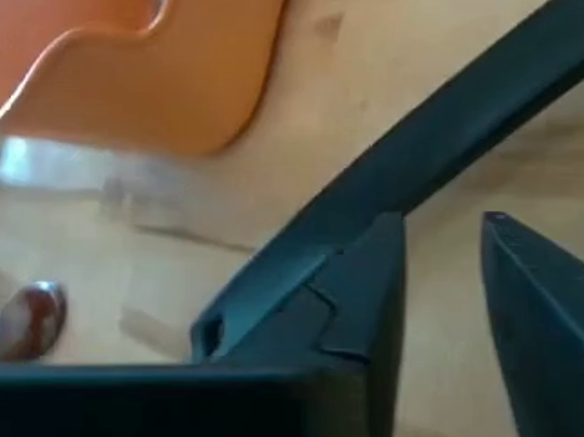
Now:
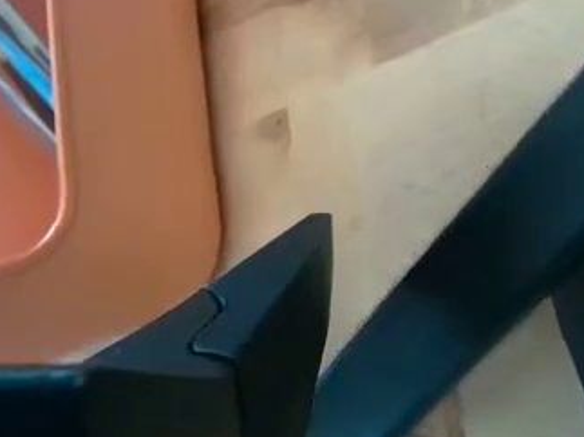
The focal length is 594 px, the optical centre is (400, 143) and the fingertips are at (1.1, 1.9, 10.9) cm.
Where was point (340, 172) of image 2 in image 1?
[369, 62]
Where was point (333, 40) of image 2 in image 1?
out of view
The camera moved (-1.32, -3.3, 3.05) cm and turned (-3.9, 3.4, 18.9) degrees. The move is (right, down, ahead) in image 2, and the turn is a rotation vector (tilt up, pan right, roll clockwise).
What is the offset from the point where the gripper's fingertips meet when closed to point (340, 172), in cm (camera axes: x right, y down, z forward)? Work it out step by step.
In image 1: (369, 62)
Lens distortion: small
Without the rotation = (369, 62) rotated by (3.9, -3.4, -18.9) degrees = (302, 41)
Shift in y = 41 - 172 = -131 px
Pixels from centre = 41 - 143 = -102 px
Depth = (focal length * move down - pixels from centre * move ahead) / shift = (594 * (-3.3) - (-102) * 3.05) / (-131) = (-1960.2 - (-311.1)) / (-131) = -1649.1 / (-131) = 12.6 cm
Right of the camera = (x - centre x) * depth / focal length = (340 - 400) * 12.6 / 594 = -1.3 cm
Down from the camera = (y - centre y) * depth / focal length = (172 - 143) * 12.6 / 594 = 0.6 cm
From the fingertips = (right, down, depth) - fingertips = (-1.3, 0.6, 12.6) - (1.1, 1.9, 10.9) = (-2.4, -1.3, 1.7) cm
Between the fingers? no
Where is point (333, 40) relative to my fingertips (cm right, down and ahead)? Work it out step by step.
In image 1: out of view, so can't triangulate
Estimated depth ~ 13.0 cm
Right of the camera = (x - centre x) * depth / focal length = (333 - 400) * 13.0 / 594 = -1.5 cm
Down from the camera = (y - centre y) * depth / focal length = (40 - 143) * 13.0 / 594 = -2.3 cm
From the fingertips = (right, down, depth) - fingertips = (-1.5, -2.3, 13.0) - (1.1, 1.9, 10.9) = (-2.6, -4.2, 2.1) cm
Between the fingers? no
